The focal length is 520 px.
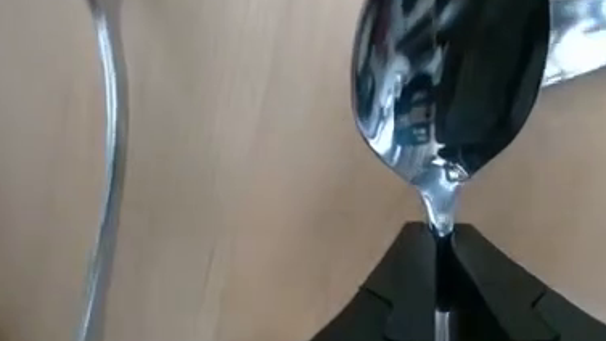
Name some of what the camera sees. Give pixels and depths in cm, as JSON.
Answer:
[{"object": "silver spoon", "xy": [449, 28], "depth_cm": 9.1}]

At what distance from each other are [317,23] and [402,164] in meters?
0.043

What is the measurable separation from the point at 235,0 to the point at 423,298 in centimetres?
8.4

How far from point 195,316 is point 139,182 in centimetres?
3.6

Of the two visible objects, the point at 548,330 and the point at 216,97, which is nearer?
the point at 548,330

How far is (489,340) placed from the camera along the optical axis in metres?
0.063

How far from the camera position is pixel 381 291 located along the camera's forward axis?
7.4 cm

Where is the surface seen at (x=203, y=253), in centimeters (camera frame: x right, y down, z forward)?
(-2.4, 2.0, 13.2)

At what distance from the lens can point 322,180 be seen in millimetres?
124

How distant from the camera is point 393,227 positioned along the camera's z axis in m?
0.123

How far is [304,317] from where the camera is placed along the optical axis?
12.9 centimetres

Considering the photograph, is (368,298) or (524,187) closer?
(368,298)

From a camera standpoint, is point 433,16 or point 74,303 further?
point 74,303

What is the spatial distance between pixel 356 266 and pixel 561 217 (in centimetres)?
5.0

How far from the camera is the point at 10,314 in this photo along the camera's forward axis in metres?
0.143

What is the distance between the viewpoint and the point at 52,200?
137mm

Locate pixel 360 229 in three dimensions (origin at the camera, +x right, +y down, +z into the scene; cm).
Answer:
(1.4, 1.4, 12.4)

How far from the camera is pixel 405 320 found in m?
0.065
